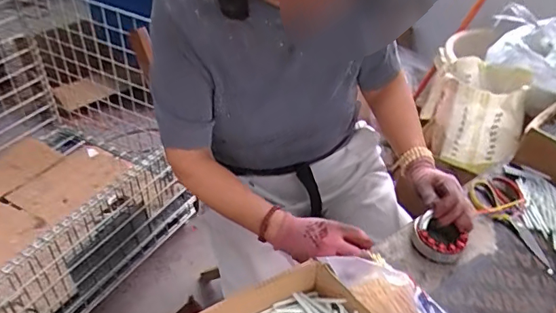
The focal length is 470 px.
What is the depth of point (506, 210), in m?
0.839
